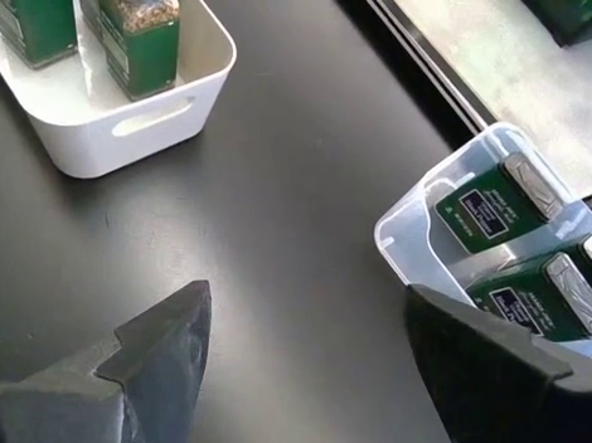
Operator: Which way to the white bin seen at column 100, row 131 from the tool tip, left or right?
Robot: Aligning the TCP with the white bin seen at column 100, row 131 requires a shift to the left.
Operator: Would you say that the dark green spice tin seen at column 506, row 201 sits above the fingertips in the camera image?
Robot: Yes.
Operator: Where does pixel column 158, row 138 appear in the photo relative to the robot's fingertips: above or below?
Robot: Pixel column 158, row 138 appears above the robot's fingertips in the photo.
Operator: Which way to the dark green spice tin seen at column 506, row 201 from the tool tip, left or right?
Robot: Aligning the TCP with the dark green spice tin seen at column 506, row 201 requires a shift to the right.
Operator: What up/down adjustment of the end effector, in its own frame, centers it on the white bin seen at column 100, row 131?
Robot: The gripper's vertical error to the white bin seen at column 100, row 131, expressed in its own frame, is 2.4 centimetres up.
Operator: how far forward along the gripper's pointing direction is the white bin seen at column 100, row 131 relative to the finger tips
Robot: The along-axis distance from the fingertips to the white bin seen at column 100, row 131 works out to 15.4 centimetres.
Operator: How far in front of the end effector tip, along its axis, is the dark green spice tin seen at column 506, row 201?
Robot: The remaining forward travel before the fingers are even with the dark green spice tin seen at column 506, row 201 is 21.0 centimetres.
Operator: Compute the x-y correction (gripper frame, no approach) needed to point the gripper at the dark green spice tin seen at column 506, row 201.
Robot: To line the gripper up with the dark green spice tin seen at column 506, row 201 in its own frame, it should move 17.5 centimetres to the right and 3.7 centimetres down.
